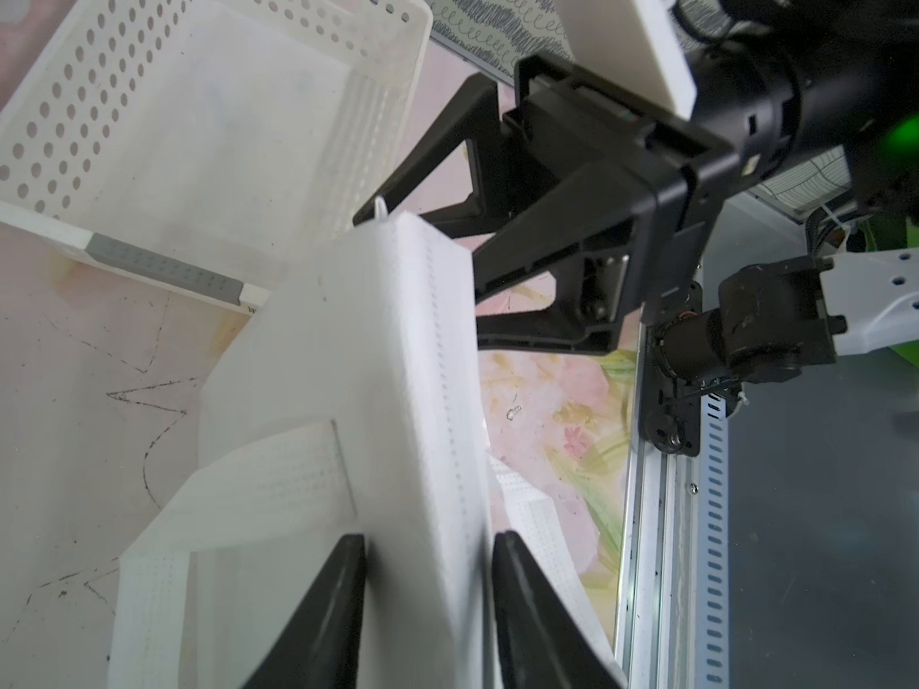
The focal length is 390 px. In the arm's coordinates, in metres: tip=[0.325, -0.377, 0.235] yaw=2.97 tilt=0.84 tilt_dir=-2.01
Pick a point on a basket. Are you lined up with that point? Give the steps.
Basket: pixel (64, 118)
Spot straight below the gripper: (428, 554)
Offset right in the picture ~ -0.201 m
Offset up in the picture ~ 0.220 m
Picture right, in the arm's axes = (cos(yaw), sin(yaw)) = (cos(2.97), sin(2.97)) = (-0.985, 0.171)
Picture up, in the arm's axes = (-sin(yaw), cos(yaw)) = (-0.171, -0.985)
Move = offset right * picture right + offset up * picture up = -0.201 * (-0.985, 0.171) + 0.220 * (-0.171, -0.985) = (0.160, -0.251) m
New position = tip + move = (0.325, -0.377) + (0.160, -0.251) = (0.485, -0.628) m
Distance to move = sqrt(0.160**2 + (-0.251)**2) = 0.298 m
Lined up (within 0.02 m)? 0.298 >= 0.02, so no
